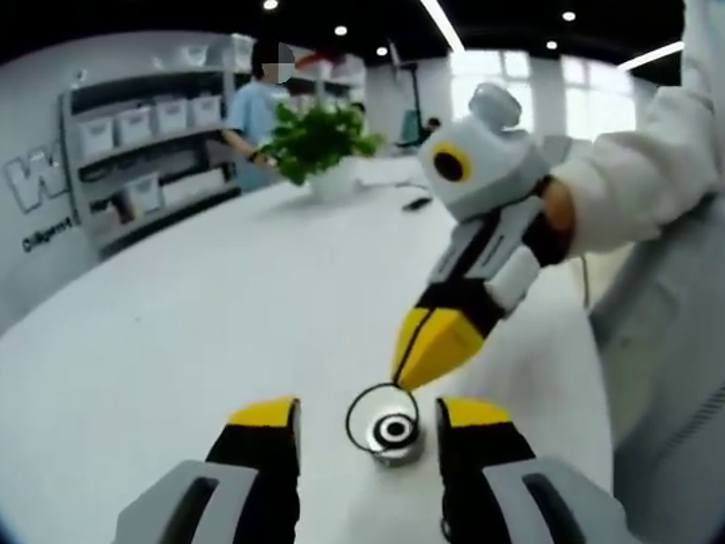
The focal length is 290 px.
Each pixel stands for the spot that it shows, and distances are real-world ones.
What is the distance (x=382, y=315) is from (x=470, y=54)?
5.232m

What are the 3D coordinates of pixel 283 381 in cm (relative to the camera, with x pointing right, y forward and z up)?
(-7.2, 24.2, -10.1)

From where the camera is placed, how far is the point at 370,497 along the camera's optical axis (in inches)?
5.56

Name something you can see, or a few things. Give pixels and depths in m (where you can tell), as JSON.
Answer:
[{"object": "wheel", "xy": [394, 435], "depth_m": 0.166}, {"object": "thin black rubber ring", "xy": [358, 410]}, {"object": "potted plant", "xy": [318, 138], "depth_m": 0.724}]

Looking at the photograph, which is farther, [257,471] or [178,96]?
[178,96]

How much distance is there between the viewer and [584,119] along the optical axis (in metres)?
3.124

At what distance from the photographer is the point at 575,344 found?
22.7cm

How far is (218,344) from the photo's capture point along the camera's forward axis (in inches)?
11.59

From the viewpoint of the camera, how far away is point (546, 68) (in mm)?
3050

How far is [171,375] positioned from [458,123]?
1.154 feet

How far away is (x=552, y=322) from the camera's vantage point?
0.263 meters

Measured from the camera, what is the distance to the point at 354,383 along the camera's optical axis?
23.5 cm

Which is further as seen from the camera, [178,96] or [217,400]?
[178,96]

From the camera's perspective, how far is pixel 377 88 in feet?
14.051

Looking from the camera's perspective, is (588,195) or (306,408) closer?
(588,195)

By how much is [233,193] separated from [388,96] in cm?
330.3

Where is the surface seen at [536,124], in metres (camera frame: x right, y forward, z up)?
(2.856, 3.611, 2.403)

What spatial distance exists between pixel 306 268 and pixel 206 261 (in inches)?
9.76
